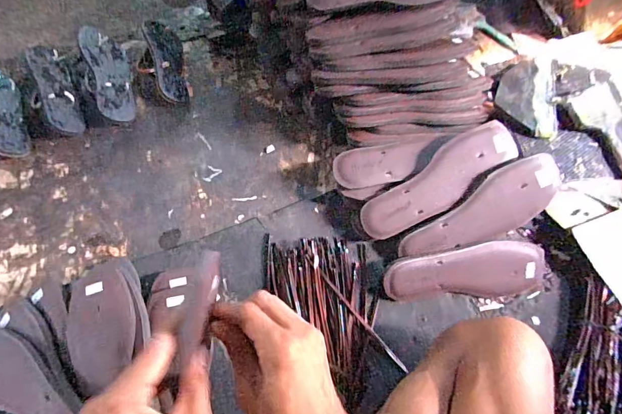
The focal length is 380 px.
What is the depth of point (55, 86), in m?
0.735
